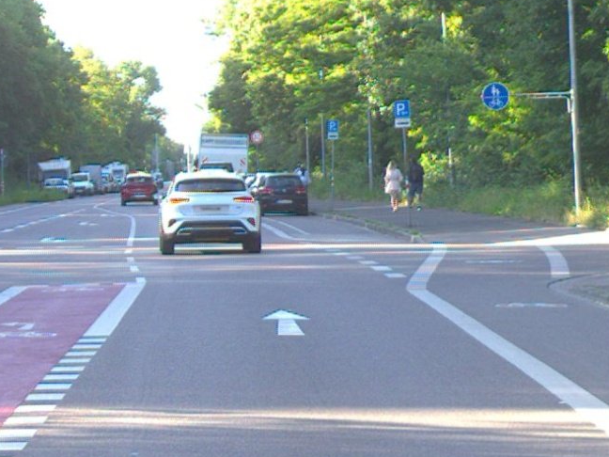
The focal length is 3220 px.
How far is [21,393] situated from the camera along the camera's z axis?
2204 centimetres

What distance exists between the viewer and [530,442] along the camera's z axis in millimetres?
18110

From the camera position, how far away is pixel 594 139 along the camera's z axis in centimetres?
7966

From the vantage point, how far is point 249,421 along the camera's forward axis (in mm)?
19460

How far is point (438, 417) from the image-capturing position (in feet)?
65.1

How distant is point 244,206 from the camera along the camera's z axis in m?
57.2

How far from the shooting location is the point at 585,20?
253 feet
